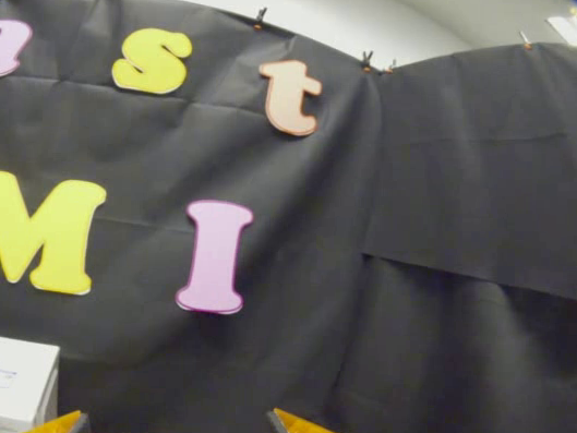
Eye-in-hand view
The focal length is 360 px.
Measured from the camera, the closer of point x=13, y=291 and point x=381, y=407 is point x=13, y=291.
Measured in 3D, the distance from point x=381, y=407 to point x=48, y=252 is 38.7 inches.
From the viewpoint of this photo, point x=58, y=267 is 26.3 inches away.
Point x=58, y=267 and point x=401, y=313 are 35.2 inches apart.
